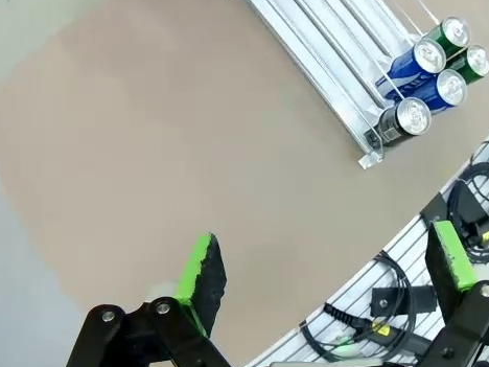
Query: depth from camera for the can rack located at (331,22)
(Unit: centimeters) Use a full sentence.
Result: Along the camera's viewing axis, the can rack located at (331,22) is 62.3 centimeters out.
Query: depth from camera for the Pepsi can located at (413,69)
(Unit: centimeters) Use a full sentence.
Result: Along the camera's viewing axis, the Pepsi can located at (413,69) is 50.4 centimeters out.
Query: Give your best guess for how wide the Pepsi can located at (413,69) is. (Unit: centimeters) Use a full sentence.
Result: For the Pepsi can located at (413,69), the width is 5.1 centimeters.
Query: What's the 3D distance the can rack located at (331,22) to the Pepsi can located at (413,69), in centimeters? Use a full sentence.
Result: In the real scene, the can rack located at (331,22) and the Pepsi can located at (413,69) are separated by 18.5 centimeters, point to point.
